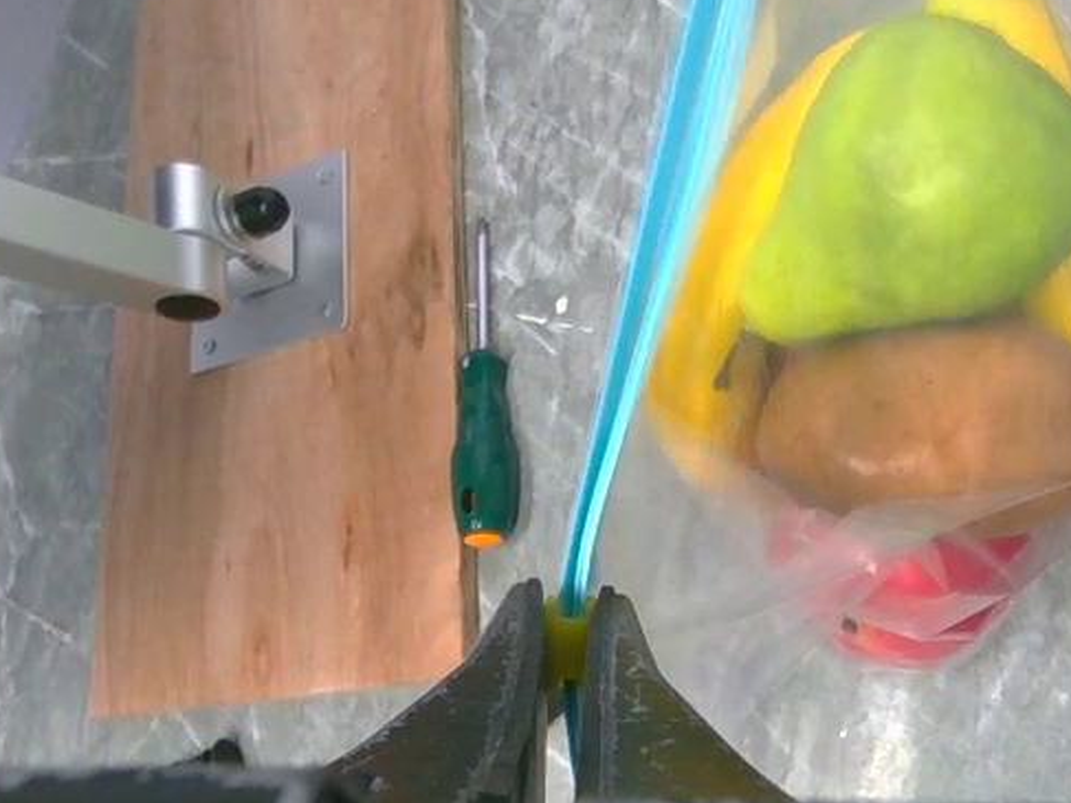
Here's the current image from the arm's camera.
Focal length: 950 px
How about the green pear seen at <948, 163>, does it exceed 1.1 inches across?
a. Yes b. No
a
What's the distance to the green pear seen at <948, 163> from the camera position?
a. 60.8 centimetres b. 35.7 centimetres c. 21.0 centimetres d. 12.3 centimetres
c
